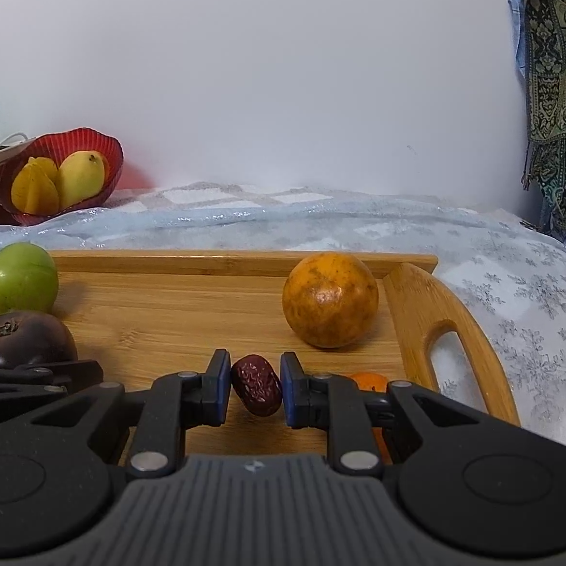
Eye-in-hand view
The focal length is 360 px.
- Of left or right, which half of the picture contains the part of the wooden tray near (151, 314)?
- left
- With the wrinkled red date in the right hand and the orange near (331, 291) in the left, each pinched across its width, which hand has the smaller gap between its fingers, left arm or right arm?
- right arm
